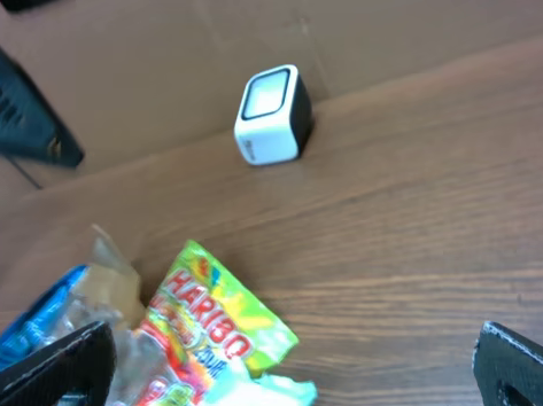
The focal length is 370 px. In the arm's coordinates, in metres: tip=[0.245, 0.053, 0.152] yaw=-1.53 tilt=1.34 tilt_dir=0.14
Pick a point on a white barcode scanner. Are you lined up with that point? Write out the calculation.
White barcode scanner: at (273, 115)
Going straight down, the gripper lands: below the picture
Gap right in the picture ≈ -0.077 m
Gap up in the picture ≈ 0.404 m
Picture right, in the arm's axes = (cos(yaw), sin(yaw)) = (cos(-1.53), sin(-1.53)) = (0.041, -0.999)
Picture up, in the arm's axes = (-sin(yaw), cos(yaw)) = (0.999, 0.041)
Move = gap right × picture right + gap up × picture up = -0.077 × (0.041, -0.999) + 0.404 × (0.999, 0.041) = (0.400, 0.093) m
Goal = tip + move = (0.245, 0.053) + (0.400, 0.093) = (0.645, 0.146) m
Distance to move = √(0.400² + 0.093²) = 0.411 m
Lined up (within 0.02 m)? 0.411 ≥ 0.02, so no
